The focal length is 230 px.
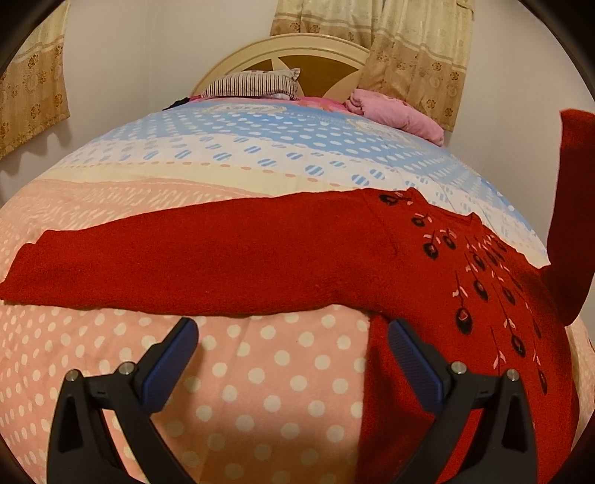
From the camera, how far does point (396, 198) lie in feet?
0.912

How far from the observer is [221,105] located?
829 mm

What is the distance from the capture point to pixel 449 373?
5.7 cm

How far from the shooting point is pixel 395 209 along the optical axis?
0.258m

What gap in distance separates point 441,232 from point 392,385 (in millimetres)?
212

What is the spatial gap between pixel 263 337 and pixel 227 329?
0.075ft

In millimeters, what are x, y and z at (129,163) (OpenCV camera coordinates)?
(-280, -158, 297)

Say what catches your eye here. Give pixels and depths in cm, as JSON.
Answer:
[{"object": "red knitted sweater", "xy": [428, 261], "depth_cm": 18.9}, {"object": "dotted bedspread", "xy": [260, 372], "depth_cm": 11.2}]

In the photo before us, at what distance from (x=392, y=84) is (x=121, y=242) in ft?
5.744

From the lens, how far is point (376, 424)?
0.307ft

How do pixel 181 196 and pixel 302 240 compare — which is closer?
pixel 302 240

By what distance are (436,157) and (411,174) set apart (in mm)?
420

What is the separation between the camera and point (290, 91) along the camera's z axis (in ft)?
3.683

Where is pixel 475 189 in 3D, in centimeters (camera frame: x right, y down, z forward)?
(54.0, -19.1, 48.1)

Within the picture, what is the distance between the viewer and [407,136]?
849mm

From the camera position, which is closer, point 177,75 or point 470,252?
point 470,252

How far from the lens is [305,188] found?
276 mm

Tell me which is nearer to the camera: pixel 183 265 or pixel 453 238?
pixel 183 265
